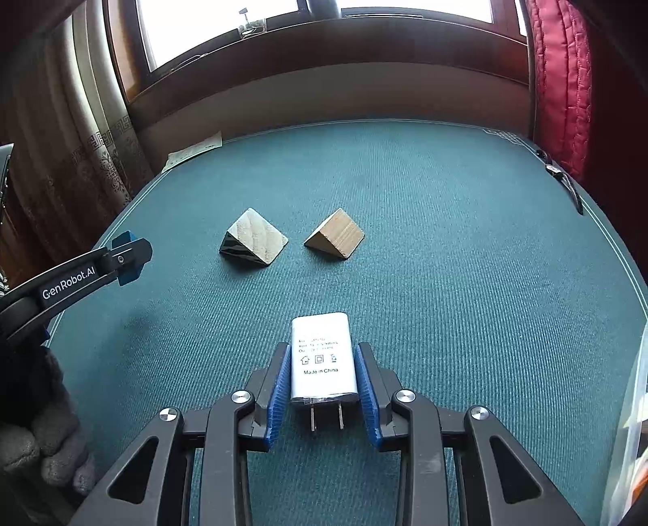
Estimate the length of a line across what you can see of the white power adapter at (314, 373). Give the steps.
Physical size ≈ 2.8 cm
Endpoints: (291, 376), (354, 368)
Size in pixels = √((354 − 291)² + (376 − 368)²) = 64 px
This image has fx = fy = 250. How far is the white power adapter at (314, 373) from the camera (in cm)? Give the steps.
Distance = focal length × physical size / size in pixels = 250 × 2.8 / 64 = 10.9 cm
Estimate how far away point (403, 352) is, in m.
0.125
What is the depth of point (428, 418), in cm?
6.5
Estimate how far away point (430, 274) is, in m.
0.153
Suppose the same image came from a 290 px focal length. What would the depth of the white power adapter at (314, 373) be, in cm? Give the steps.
Distance = focal length × physical size / size in pixels = 290 × 2.8 / 64 = 12.7 cm
